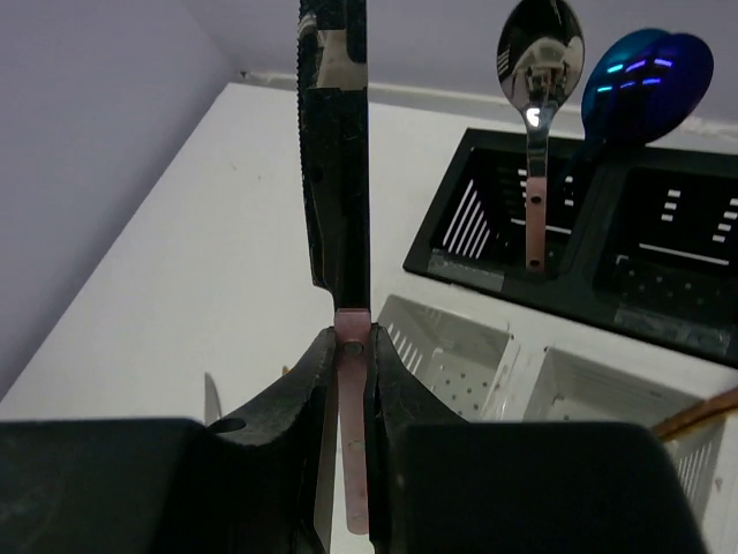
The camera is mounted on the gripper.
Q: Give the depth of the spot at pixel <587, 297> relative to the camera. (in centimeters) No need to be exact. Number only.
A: 22
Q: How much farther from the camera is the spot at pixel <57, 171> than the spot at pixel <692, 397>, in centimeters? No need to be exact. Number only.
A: 38
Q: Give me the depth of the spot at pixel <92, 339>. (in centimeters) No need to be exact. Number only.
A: 55
